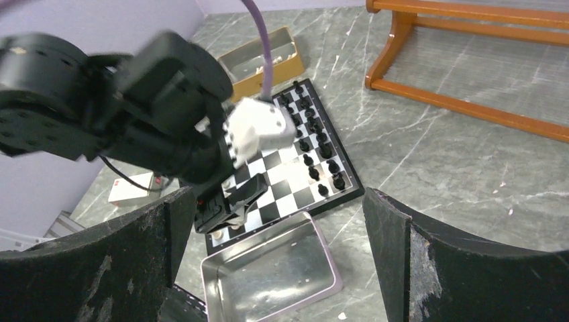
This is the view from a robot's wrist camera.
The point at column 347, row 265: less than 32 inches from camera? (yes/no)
Yes.
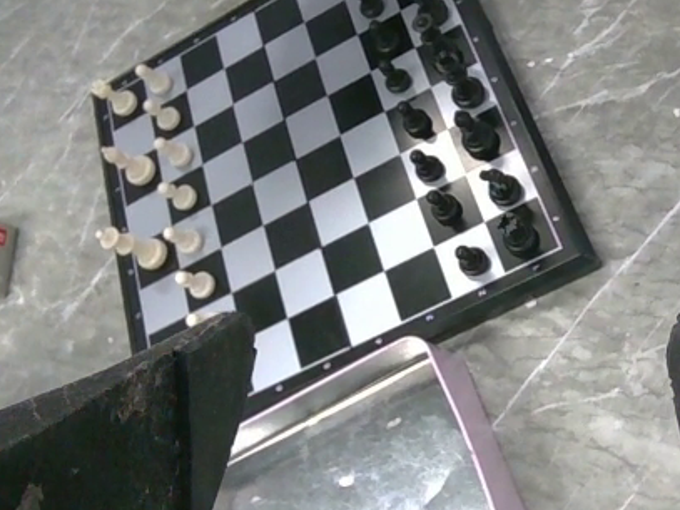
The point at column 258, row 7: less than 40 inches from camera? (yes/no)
Yes.
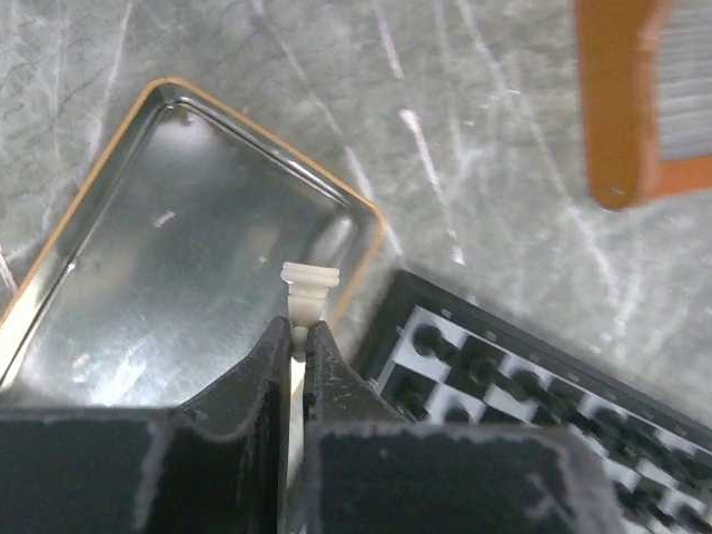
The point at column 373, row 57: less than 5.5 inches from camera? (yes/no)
No.
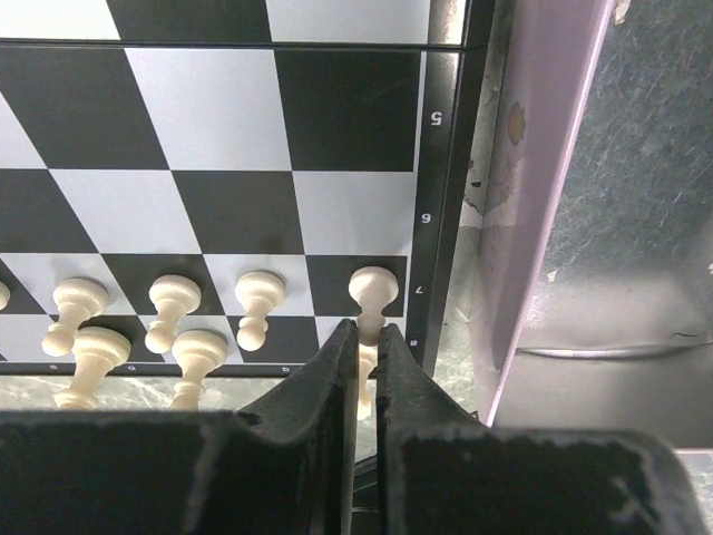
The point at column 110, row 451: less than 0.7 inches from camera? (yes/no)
No.
